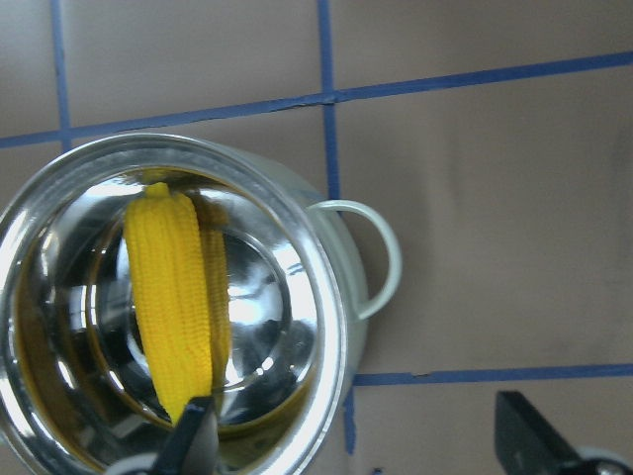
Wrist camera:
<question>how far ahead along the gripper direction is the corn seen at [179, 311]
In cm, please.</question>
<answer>15.4</answer>
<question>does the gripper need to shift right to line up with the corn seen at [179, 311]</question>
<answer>No.</answer>
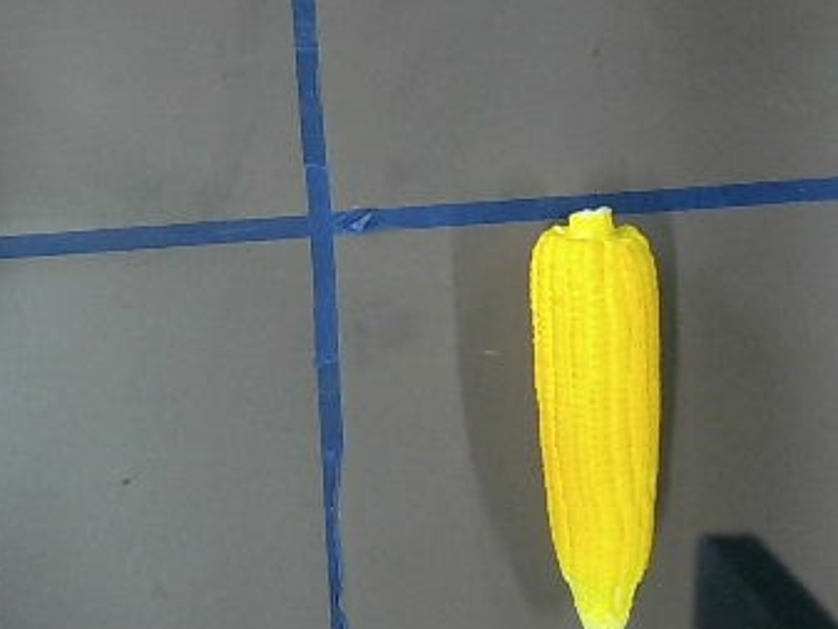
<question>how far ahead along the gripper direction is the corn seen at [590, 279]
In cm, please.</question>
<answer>30.1</answer>
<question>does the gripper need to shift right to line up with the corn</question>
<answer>Yes.</answer>
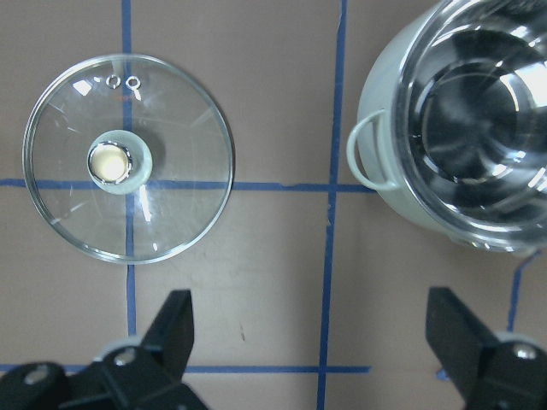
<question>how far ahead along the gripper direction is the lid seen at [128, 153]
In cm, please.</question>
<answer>25.5</answer>
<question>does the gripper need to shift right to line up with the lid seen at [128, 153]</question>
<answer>No.</answer>
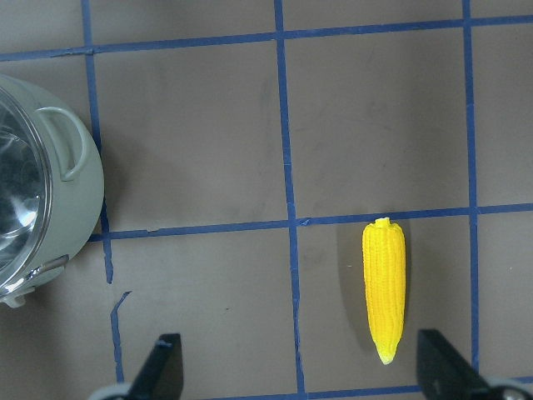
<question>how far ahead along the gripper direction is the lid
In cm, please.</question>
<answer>30.5</answer>
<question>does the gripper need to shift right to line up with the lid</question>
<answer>No.</answer>
